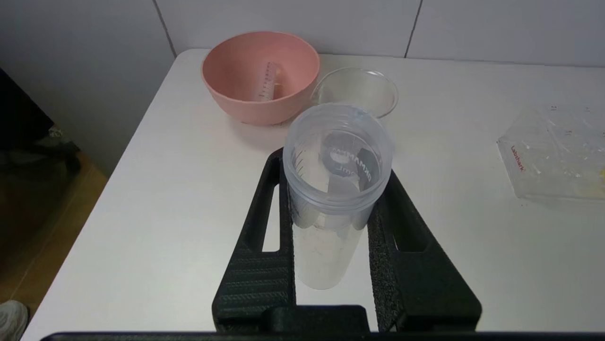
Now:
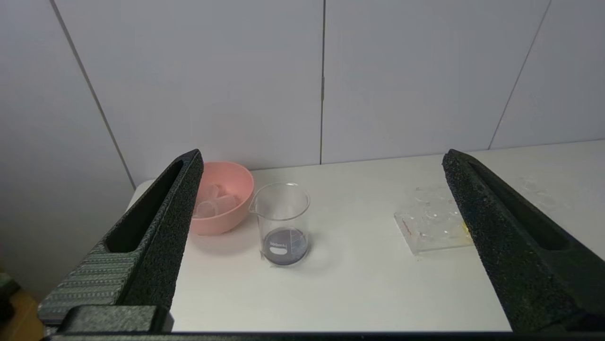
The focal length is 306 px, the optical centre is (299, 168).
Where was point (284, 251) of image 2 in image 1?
[346, 160]
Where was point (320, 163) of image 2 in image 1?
[405, 56]
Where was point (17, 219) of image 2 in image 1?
[59, 76]
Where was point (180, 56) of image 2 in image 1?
out of view
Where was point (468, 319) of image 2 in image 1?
[585, 297]
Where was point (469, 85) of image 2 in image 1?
out of view
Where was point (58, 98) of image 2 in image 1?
out of view
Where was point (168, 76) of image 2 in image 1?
out of view
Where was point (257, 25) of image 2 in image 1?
out of view
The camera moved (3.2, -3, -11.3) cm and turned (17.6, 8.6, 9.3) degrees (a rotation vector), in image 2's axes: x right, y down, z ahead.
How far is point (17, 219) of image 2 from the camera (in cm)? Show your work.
Same point in image 1: (59, 76)
Lens distortion: small
Without the rotation = (59, 76) rotated by (-17.6, -8.6, -9.3) degrees = (-23, 214)
Parallax in x = -23 − 17 = -40 px
Pixels from centre = -23 − 299 = -322 px
Depth = (focal length × move right − pixels from centre × move ahead) ÷ parallax = (306 × 3.2 − (-322) × (-11.3)) ÷ (-40) = (979.2 − 3638.6) ÷ (-40) = -2659.4 ÷ (-40) = 66.5 cm
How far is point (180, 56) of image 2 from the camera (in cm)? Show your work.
Same point in image 1: out of view, so can't triangulate
Estimated depth ≈ 50.2 cm
